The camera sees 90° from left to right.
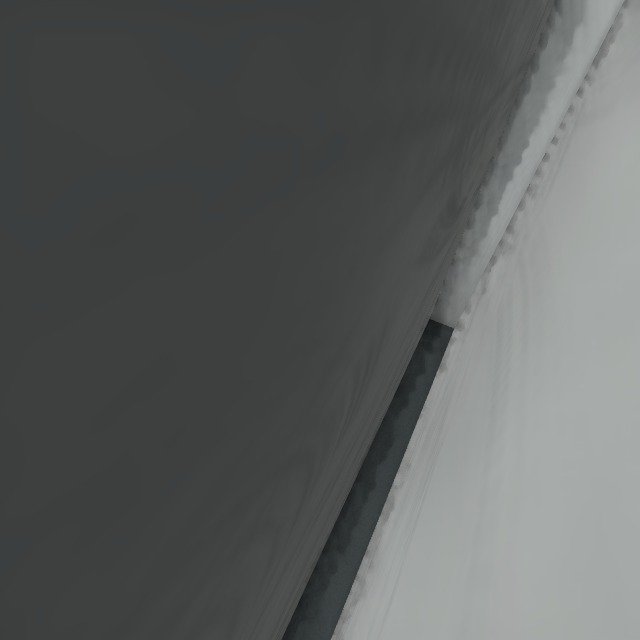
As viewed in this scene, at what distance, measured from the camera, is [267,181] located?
93 mm

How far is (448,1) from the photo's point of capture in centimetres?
16.6

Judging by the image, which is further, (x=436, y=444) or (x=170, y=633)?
(x=436, y=444)

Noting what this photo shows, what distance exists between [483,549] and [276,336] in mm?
261

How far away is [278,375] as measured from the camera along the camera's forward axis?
0.520 feet

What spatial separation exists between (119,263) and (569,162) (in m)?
0.804

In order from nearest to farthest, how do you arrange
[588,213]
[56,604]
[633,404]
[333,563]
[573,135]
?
[56,604], [633,404], [588,213], [573,135], [333,563]

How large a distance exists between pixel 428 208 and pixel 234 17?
33.6 centimetres

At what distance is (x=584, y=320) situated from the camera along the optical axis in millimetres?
256

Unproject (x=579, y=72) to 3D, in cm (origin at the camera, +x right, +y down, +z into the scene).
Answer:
(77.4, -73.8, 95.3)

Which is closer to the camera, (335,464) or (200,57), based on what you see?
(200,57)

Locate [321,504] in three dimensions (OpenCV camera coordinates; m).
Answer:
(0.003, 0.336, 0.583)

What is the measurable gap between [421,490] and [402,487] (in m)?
0.414

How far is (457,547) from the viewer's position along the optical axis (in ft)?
1.036

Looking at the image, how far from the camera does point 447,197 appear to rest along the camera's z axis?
0.475 m

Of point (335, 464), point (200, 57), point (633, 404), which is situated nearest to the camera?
point (200, 57)

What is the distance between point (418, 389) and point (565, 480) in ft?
5.406

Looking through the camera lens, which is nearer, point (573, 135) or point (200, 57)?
point (200, 57)

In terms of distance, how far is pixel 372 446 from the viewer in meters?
1.591

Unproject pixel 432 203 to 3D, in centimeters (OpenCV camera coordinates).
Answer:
(13.2, -13.6, 37.4)

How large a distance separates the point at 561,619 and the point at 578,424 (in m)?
0.104

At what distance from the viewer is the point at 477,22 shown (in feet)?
0.771

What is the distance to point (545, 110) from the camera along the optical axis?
1.052 m
